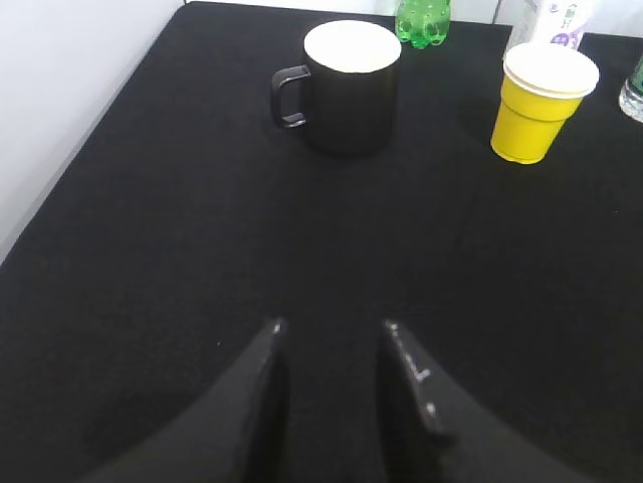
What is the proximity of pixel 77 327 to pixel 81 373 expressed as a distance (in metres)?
0.03

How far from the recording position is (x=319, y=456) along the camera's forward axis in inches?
10.55

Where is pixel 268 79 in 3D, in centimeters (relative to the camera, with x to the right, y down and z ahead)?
(-5.5, -15.1, 51.5)

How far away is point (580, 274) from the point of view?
35.5 cm

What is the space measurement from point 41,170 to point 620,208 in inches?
20.41

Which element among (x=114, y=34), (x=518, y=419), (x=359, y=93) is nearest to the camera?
(x=518, y=419)

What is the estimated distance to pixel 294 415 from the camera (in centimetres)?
28.2

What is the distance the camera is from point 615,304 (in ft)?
1.11

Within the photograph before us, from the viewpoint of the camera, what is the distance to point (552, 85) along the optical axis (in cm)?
38.4

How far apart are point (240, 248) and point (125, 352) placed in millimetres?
104

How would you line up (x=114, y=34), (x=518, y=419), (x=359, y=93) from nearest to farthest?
1. (x=518, y=419)
2. (x=359, y=93)
3. (x=114, y=34)

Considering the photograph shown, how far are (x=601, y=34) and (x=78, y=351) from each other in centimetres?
65.6

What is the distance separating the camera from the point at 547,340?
1.045 ft

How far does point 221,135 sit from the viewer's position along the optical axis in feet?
1.48

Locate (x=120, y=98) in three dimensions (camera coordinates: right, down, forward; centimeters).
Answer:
(-19.7, -12.4, 48.6)

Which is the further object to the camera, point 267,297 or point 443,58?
point 443,58

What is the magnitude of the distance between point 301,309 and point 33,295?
7.04 inches

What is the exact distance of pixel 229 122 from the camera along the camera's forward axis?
46.4 cm

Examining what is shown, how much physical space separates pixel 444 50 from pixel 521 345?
1.228 feet

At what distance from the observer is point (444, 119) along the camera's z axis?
0.48 m

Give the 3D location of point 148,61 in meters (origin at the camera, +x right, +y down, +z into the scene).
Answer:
(-0.185, -0.174, 0.531)
